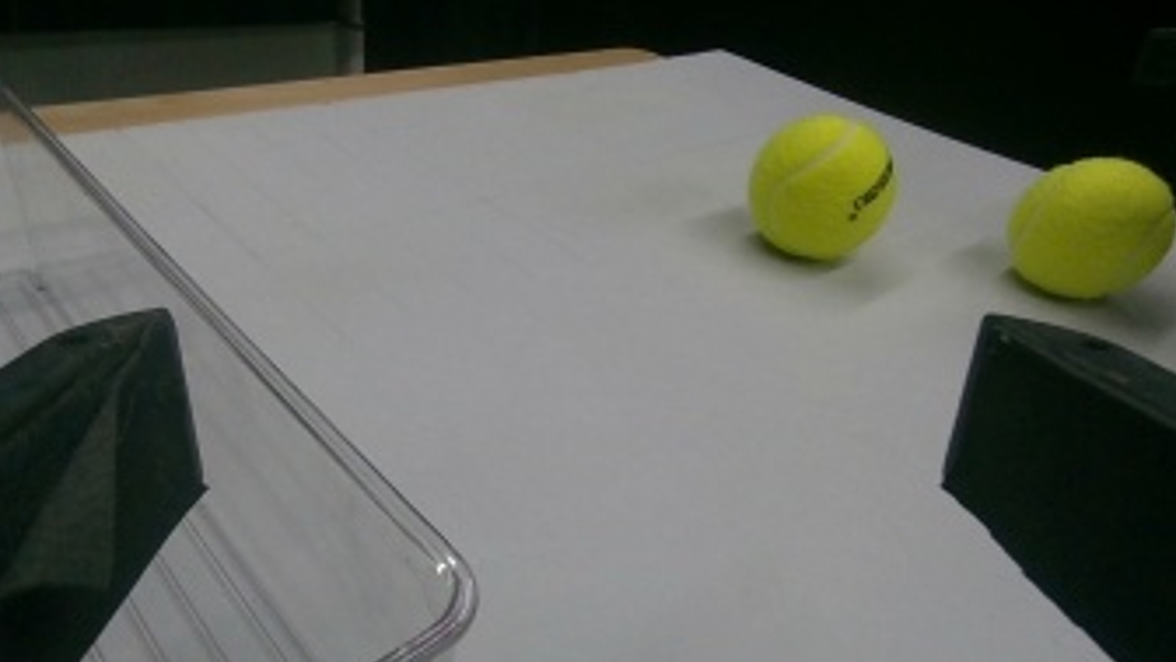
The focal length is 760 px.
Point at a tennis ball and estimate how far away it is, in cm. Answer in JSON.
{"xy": [820, 187], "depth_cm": 33.6}
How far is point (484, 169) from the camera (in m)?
0.41
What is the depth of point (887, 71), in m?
0.83
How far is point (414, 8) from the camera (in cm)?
161.9
